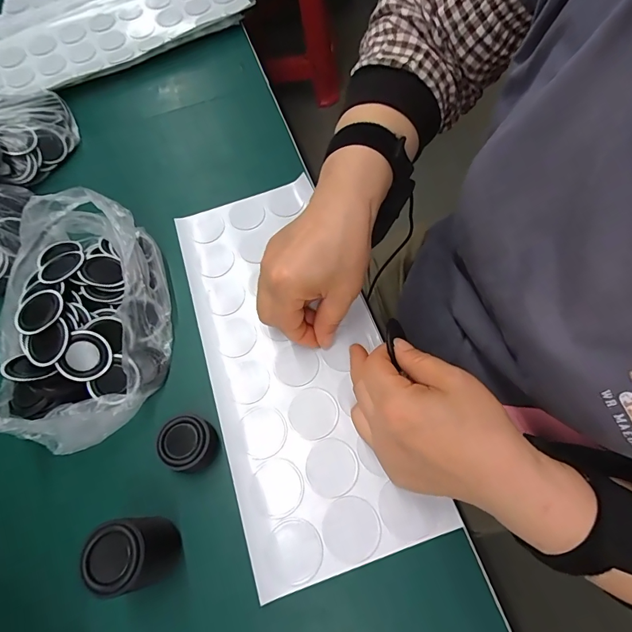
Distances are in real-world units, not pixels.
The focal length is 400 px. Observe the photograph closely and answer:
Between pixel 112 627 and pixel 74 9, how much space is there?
2.355 feet

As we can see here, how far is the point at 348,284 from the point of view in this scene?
0.281 m

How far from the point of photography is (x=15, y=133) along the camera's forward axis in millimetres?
407

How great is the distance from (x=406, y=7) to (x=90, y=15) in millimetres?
484

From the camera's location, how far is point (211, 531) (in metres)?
0.277

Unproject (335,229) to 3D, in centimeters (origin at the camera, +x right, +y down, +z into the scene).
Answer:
(1.3, -5.9, 27.0)

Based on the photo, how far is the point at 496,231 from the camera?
263 millimetres

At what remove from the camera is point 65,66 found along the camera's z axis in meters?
0.501

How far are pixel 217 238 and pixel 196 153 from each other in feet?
0.411

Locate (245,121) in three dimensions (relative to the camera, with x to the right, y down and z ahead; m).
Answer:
(-0.082, -0.226, 0.459)

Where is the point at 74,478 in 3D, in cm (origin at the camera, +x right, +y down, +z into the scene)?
(-17.5, 11.8, 28.7)

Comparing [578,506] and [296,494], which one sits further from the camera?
[296,494]

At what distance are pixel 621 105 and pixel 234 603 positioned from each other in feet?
1.143

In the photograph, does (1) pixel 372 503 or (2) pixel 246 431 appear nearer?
(1) pixel 372 503

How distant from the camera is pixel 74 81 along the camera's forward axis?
0.476 metres

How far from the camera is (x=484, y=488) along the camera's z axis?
217mm

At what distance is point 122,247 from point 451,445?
0.283 m

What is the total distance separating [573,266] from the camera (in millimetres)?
220

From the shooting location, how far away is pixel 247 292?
0.354m

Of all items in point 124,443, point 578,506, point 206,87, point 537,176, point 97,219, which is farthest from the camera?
point 206,87

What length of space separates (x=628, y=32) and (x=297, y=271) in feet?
0.655

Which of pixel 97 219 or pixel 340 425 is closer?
pixel 340 425

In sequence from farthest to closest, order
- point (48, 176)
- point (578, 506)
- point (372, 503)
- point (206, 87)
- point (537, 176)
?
point (206, 87)
point (48, 176)
point (372, 503)
point (537, 176)
point (578, 506)
